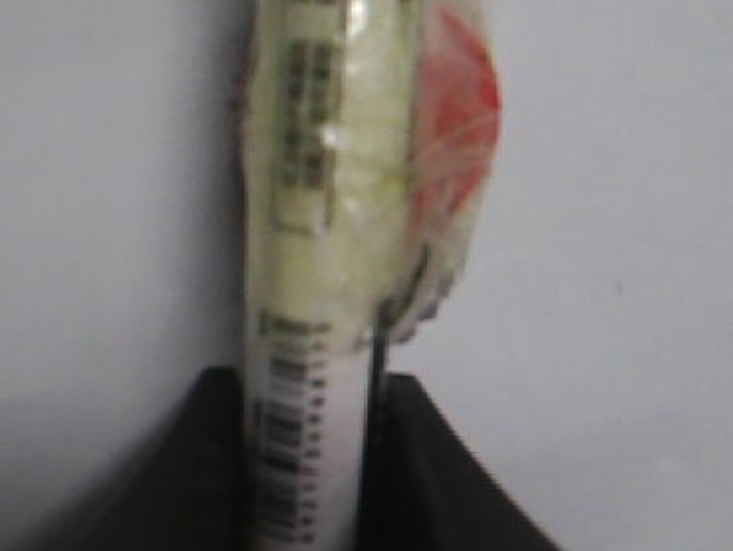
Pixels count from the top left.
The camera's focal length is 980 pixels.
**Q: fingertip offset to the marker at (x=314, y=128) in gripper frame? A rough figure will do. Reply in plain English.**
Getting the fingertips onto the marker at (x=314, y=128) requires moving 1 mm to the right, 46 mm up and 19 mm back.

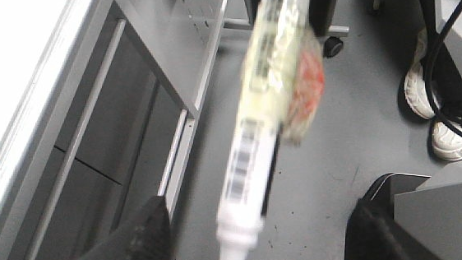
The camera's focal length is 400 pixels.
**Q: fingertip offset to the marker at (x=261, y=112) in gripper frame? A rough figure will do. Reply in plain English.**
Getting the fingertips onto the marker at (x=261, y=112) requires moving 1 mm to the right, 31 mm up and 10 mm forward.

